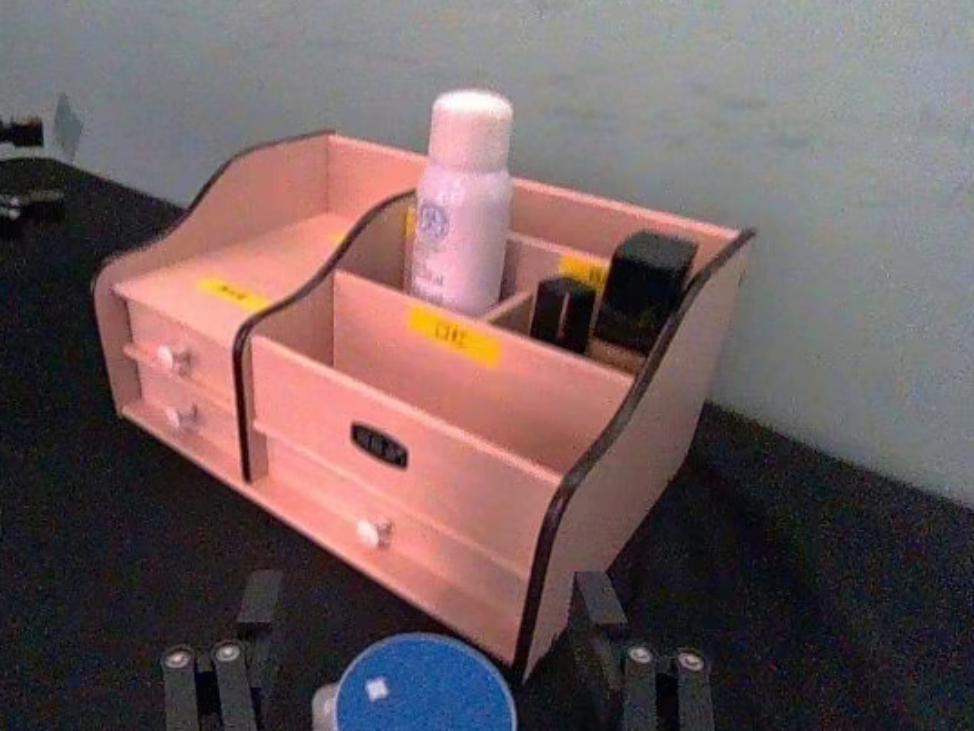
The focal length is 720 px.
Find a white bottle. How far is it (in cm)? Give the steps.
Location: (465, 185)
Opposite edges: (453, 309), (474, 91)
Span in pixels = sqrt((474 - 453)^2 + (309 - 91)^2) = 219 px
Real span: about 9.7 cm
Distance from the camera = focal length * real span / span in pixels = 720 * 9.7 / 219 = 31.9 cm
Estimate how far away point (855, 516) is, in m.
0.37
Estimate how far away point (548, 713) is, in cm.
27.2
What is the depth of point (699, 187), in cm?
42.5
